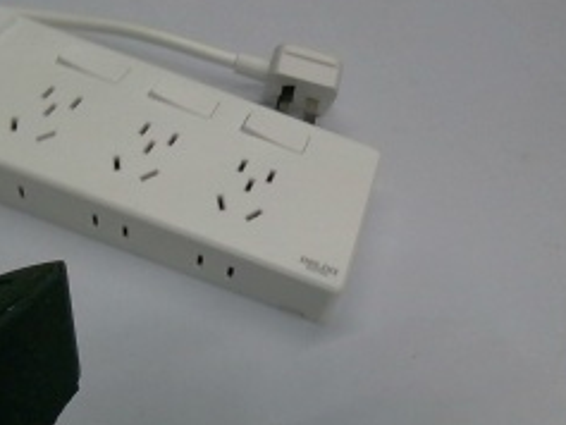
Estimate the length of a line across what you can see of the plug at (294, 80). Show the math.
True size ≈ 3.4 cm
Opposite edges: (267, 71), (335, 94)
Size in pixels = √((335 - 267)² + (94 - 71)²) = 72 px
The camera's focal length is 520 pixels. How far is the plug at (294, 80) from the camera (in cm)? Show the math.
Distance from the camera = focal length × true size / size in pixels = 520 × 3.4 / 72 = 24.6 cm
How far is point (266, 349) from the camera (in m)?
0.196
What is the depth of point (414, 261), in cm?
24.0
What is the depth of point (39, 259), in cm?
19.5
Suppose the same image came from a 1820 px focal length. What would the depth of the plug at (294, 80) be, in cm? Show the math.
Distance from the camera = focal length × true size / size in pixels = 1820 × 3.4 / 72 = 85.9 cm
